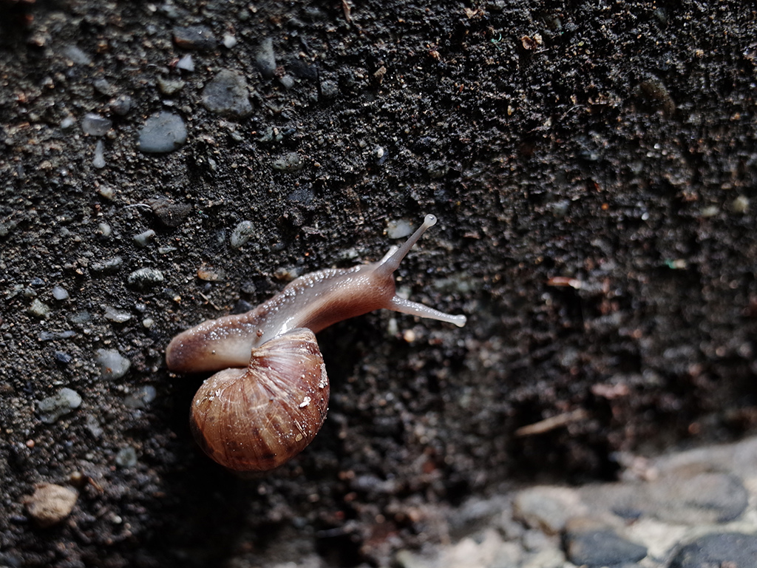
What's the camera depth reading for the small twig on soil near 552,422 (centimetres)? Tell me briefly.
Somewhere near 12 centimeters.
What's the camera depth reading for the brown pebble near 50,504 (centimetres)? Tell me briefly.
Somewhere near 11 centimeters.
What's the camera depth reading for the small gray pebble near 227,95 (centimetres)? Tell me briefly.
Somewhere near 10 centimeters.
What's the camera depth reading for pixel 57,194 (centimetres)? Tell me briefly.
Somewhere near 10 centimeters.
